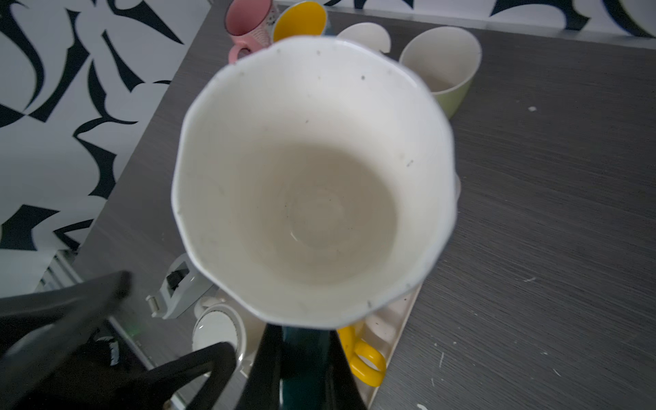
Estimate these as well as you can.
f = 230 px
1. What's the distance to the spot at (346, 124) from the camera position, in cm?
7.8 cm
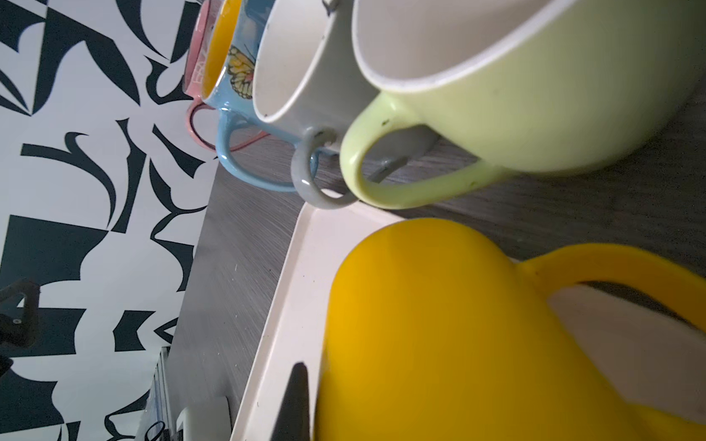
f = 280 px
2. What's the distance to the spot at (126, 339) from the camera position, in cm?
62.1 cm
